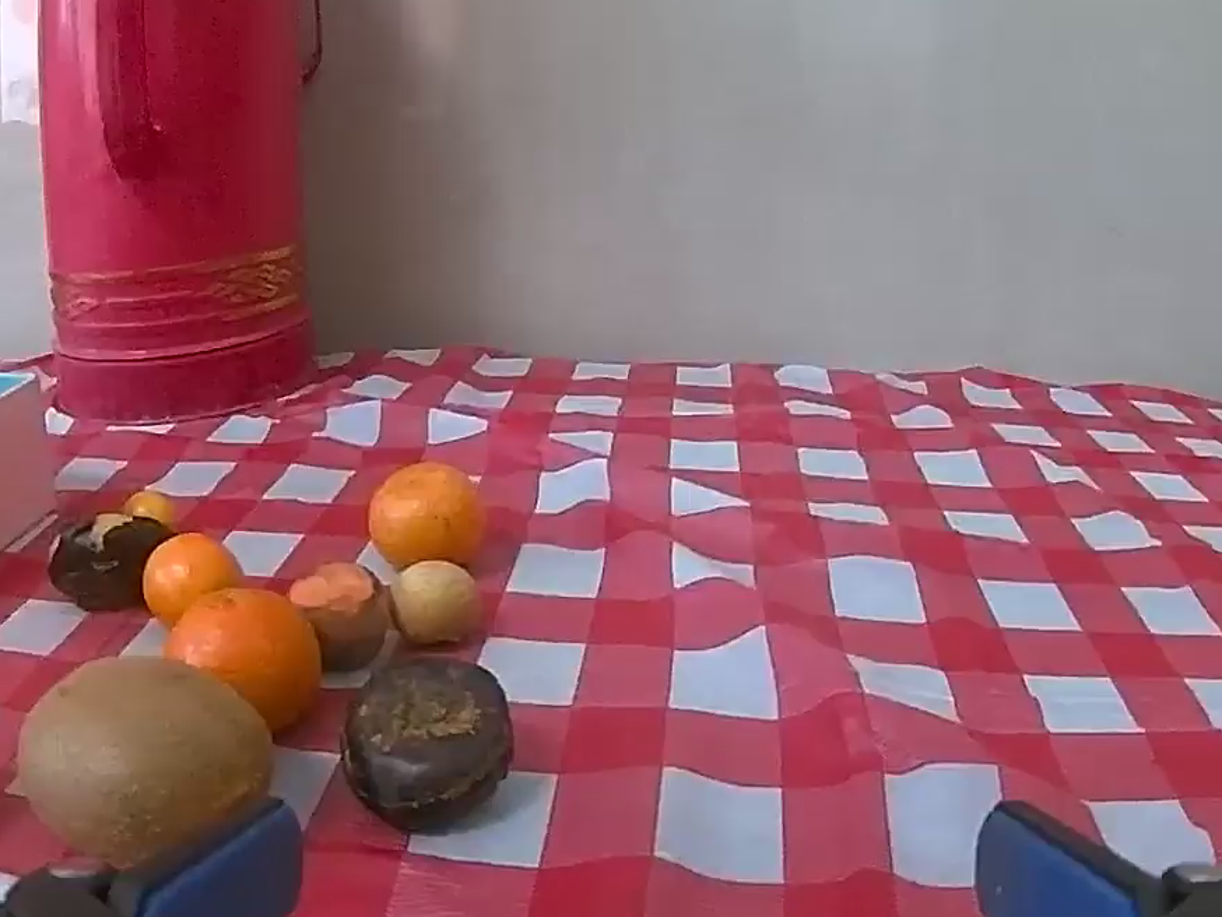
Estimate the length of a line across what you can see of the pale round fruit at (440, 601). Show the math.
True span ≈ 2.6 cm
Edge pixels: (391, 611), (479, 595)
Apparent span = sqrt((479 - 391)^2 + (611 - 595)^2) = 89 px
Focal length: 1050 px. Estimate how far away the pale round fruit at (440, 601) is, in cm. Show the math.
Distance = focal length * true span / apparent span = 1050 * 2.6 / 89 = 30.7 cm
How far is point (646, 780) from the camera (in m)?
0.250
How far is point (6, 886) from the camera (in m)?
0.197
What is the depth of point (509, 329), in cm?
61.1
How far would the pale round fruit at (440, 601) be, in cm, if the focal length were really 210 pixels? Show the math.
Distance = focal length * true span / apparent span = 210 * 2.6 / 89 = 6.1 cm
